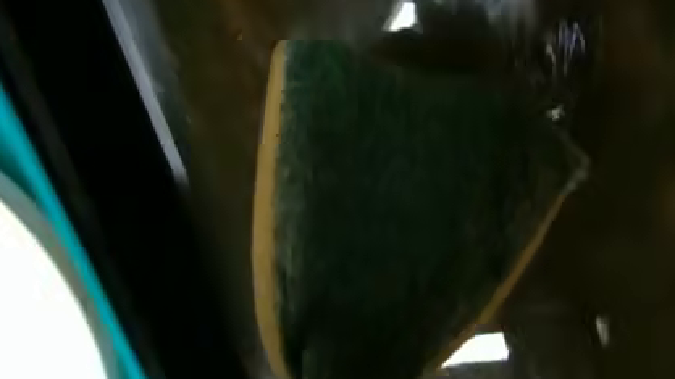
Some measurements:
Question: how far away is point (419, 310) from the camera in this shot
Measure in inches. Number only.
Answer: 3.0

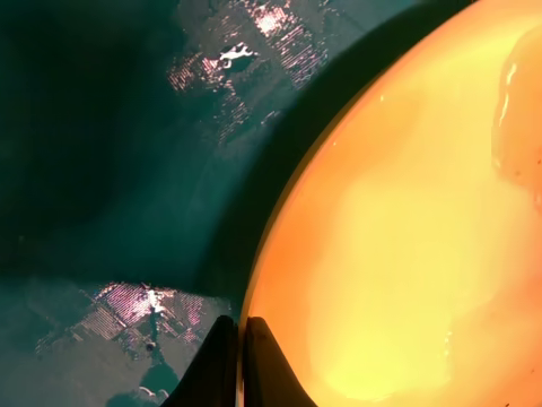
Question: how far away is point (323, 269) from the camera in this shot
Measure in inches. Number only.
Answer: 4.1

